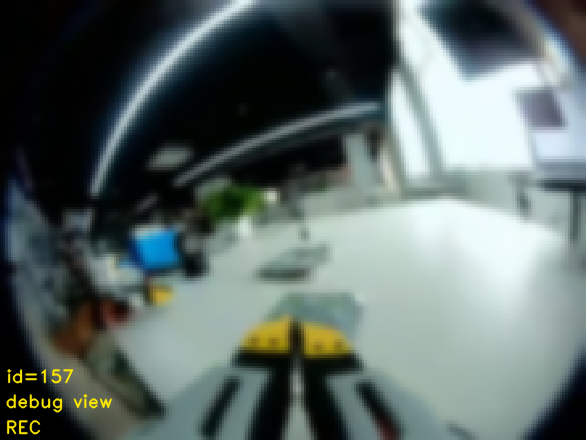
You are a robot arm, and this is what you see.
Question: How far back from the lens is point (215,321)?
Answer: 0.239 m or so.

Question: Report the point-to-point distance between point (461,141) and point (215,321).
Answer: About 2.015 m.

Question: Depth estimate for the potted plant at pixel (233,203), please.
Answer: Looks like 0.976 m.

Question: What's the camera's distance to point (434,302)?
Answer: 0.171 m, roughly.

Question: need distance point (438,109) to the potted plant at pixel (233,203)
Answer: Just about 2.132 m.

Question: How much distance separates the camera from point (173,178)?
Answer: The camera is 4.502 m from point (173,178).

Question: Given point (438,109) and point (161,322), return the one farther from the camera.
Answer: point (438,109)

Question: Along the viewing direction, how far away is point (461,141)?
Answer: Around 1.188 m.

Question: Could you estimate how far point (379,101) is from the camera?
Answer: Maybe 3.317 m.

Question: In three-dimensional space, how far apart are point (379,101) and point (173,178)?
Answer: My estimate is 5.626 m.

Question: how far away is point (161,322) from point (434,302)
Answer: About 0.407 m apart.

